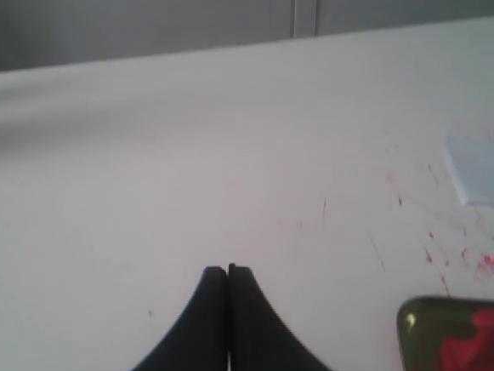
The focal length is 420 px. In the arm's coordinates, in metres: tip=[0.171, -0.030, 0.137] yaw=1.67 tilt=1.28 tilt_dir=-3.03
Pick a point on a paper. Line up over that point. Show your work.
Paper: at (468, 157)
Where the gripper would land: below the picture
Error right in the picture ≈ 0.238 m
Error up in the picture ≈ 0.272 m
Picture right, in the arm's axes = (cos(yaw), sin(yaw)) = (cos(1.67), sin(1.67)) = (-0.099, 0.995)
Picture up, in the arm's axes = (-sin(yaw), cos(yaw)) = (-0.995, -0.099)
Move = error right · picture right + error up · picture up = 0.238 · (-0.099, 0.995) + 0.272 · (-0.995, -0.099) = (-0.294, 0.210) m
Target = tip + move = (0.171, -0.030) + (-0.294, 0.210) = (-0.123, 0.180) m
Length of the move = √((-0.294)² + 0.210²) = 0.361 m
Lined up before the move (within 0.02 m)? 0.361 ≥ 0.02, so no
